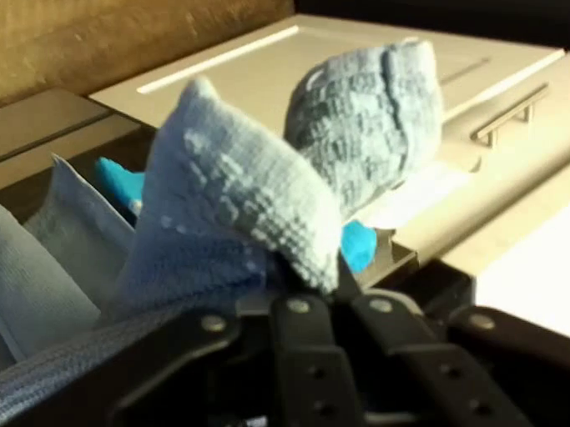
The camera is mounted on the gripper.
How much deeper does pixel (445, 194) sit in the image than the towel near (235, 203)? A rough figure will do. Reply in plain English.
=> 21 in farther.
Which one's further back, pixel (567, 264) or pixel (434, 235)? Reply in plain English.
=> That would be pixel (567, 264).
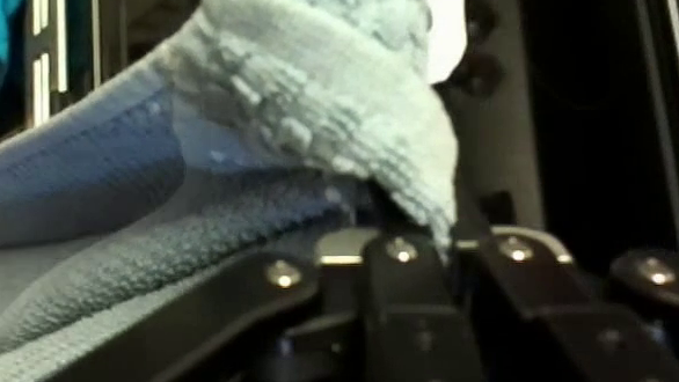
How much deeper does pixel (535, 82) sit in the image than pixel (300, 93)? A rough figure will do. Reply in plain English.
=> 25 in farther.
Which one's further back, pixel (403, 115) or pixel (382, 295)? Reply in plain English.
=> That would be pixel (403, 115).
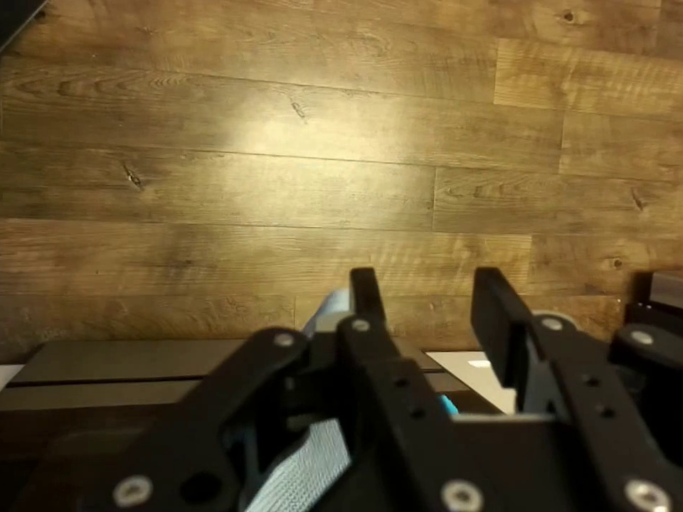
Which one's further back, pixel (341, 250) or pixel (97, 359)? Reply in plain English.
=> That would be pixel (341, 250).
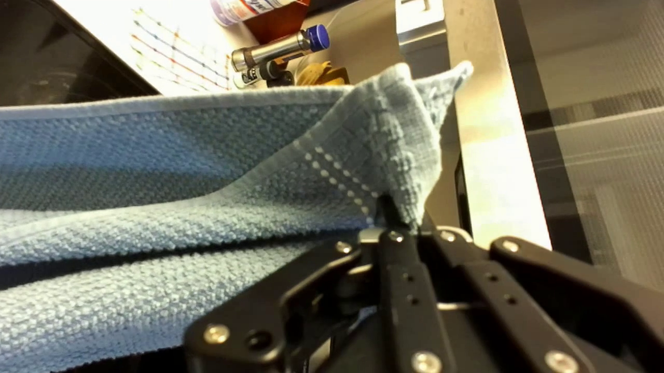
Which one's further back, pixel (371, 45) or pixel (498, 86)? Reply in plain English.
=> That would be pixel (371, 45).
